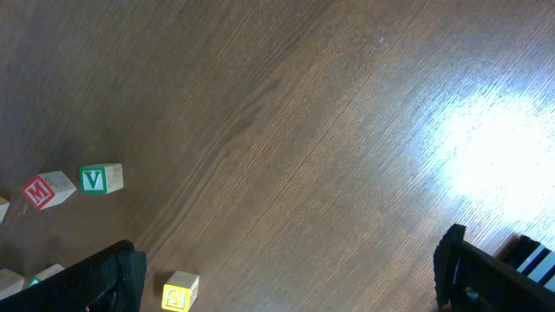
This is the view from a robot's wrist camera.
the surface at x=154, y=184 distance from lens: 13.0 inches
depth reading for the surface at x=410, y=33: 11.5 inches
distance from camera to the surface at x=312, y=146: 12.3 inches
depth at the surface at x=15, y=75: 13.0 inches
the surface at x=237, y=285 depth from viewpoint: 13.3 inches
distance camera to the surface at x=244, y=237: 13.0 inches
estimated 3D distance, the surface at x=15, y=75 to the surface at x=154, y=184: 8.2 inches
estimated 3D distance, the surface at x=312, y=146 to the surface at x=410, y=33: 6.1 inches
